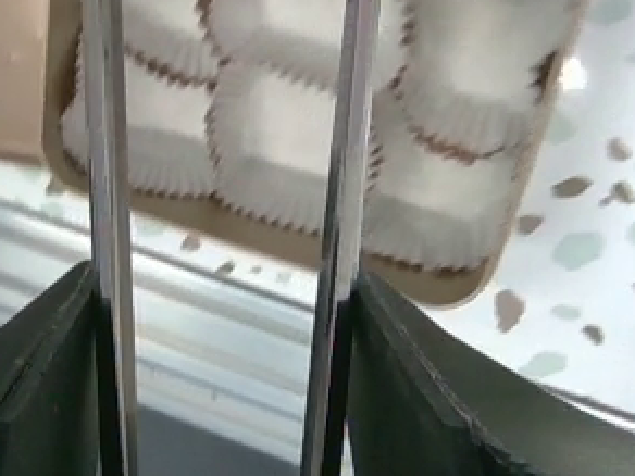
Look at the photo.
the spot at pixel (520, 116) distance from viewpoint: 12 in.
more remote of the spot at pixel (103, 353) and the spot at pixel (14, 227): The spot at pixel (14, 227).
the spot at pixel (64, 18) depth from viewpoint: 13 in.
depth excess of the spot at pixel (340, 3) over the spot at pixel (57, 437): 9 in.
the spot at pixel (55, 455) depth: 4 in.
true distance the spot at pixel (64, 18) to the spot at pixel (520, 116): 7 in.
